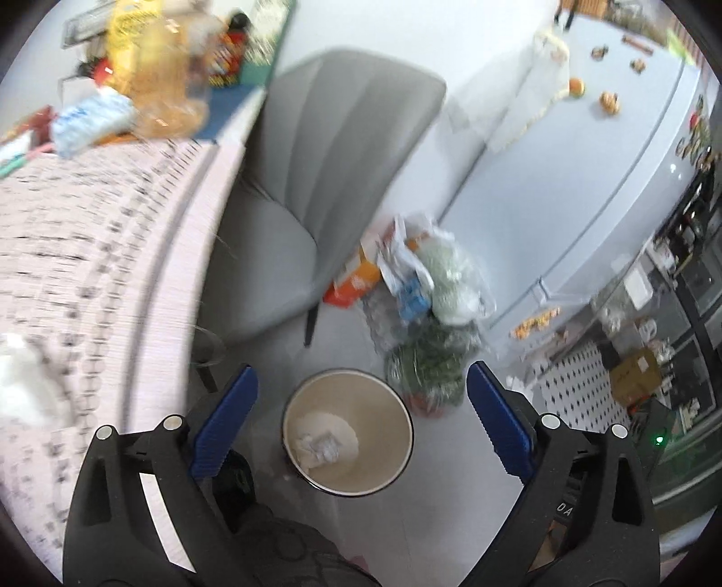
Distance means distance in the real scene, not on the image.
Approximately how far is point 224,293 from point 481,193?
2.773ft

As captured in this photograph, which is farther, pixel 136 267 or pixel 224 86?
pixel 224 86

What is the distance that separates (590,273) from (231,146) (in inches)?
35.81

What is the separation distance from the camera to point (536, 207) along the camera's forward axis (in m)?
0.657

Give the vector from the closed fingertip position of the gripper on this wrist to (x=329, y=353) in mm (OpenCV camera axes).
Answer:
(-112, 201, 859)

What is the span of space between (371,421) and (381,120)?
0.624 metres

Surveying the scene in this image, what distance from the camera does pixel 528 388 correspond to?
115.3 cm

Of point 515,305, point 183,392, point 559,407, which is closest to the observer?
point 183,392

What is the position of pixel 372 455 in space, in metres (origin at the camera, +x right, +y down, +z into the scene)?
(0.029, 0.381, 0.553)

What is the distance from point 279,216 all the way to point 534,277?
2.369 ft

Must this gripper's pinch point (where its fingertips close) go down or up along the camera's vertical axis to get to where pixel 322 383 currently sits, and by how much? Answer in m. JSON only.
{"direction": "down", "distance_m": 0.146}

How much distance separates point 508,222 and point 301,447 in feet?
2.823

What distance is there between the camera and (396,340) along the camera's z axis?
3.179 feet

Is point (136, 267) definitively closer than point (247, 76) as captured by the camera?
Yes

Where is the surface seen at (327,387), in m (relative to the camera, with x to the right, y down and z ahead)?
(-0.067, 0.200, 0.540)

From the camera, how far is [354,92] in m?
0.510

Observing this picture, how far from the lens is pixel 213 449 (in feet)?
0.225

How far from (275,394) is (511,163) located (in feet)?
3.477

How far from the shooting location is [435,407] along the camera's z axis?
0.846m

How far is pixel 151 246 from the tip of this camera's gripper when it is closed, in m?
0.180

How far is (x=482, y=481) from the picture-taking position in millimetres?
844

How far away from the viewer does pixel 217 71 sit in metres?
0.415

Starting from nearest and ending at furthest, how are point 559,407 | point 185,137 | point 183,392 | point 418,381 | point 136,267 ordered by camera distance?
point 183,392
point 136,267
point 185,137
point 418,381
point 559,407

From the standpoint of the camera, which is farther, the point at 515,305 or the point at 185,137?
the point at 515,305

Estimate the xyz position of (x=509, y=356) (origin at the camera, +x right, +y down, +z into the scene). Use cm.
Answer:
(63.4, 28.7, 103.9)

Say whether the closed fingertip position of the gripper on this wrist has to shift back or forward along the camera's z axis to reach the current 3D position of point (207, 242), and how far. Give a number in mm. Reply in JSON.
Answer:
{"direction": "forward", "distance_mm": 64}

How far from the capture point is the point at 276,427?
760 millimetres
